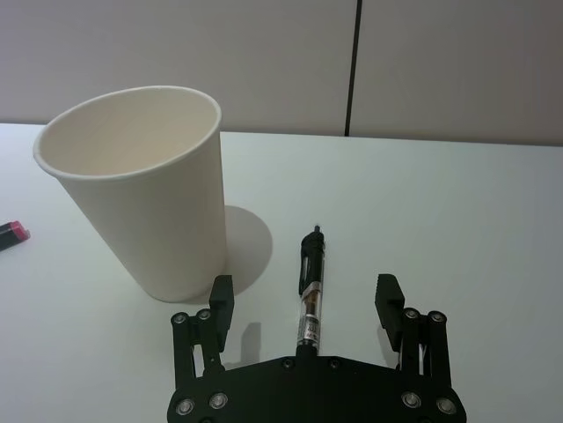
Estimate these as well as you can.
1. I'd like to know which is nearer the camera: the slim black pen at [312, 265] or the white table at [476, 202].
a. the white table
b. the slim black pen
b. the slim black pen
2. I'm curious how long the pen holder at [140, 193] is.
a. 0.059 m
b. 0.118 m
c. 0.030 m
b. 0.118 m
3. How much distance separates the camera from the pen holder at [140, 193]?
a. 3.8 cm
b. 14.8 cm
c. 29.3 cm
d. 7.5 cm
b. 14.8 cm
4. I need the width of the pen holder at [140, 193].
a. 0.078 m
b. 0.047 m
a. 0.078 m
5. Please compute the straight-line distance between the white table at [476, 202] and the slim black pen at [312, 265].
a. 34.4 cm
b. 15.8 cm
b. 15.8 cm
